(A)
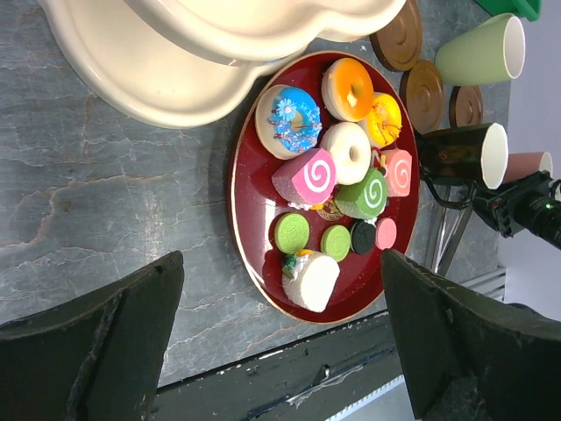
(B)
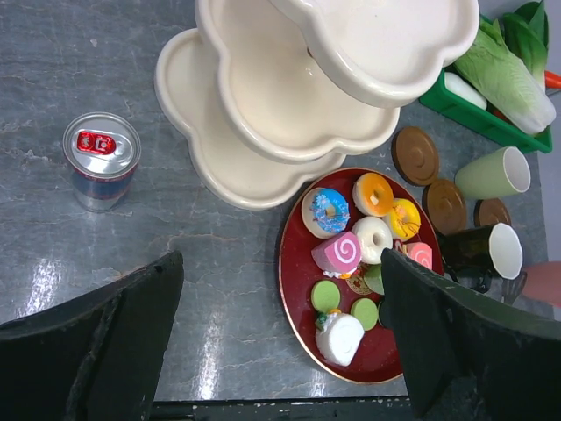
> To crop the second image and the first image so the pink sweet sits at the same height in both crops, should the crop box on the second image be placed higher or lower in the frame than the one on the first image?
Lower.
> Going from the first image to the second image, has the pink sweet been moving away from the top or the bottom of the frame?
The top.
